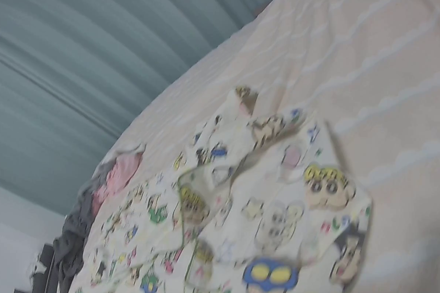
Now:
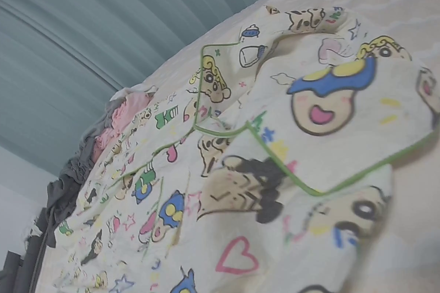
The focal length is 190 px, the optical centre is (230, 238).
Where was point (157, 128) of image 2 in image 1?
[151, 222]
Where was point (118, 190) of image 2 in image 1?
[127, 276]
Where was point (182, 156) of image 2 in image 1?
[176, 272]
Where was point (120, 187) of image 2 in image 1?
[129, 275]
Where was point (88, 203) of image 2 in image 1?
[100, 275]
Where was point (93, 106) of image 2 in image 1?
[86, 146]
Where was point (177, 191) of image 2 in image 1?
out of view
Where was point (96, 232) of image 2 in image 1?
out of view
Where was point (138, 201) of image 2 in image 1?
out of view
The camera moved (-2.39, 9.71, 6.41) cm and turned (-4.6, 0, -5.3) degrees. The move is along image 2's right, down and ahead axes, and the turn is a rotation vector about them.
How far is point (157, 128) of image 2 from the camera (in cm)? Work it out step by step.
In image 1: (151, 222)
Lens distortion: too large to triangulate
Depth by eye ≈ 24.8 cm
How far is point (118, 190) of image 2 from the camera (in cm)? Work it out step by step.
In image 1: (127, 276)
Lens distortion: too large to triangulate
Depth by eye ≈ 25.2 cm
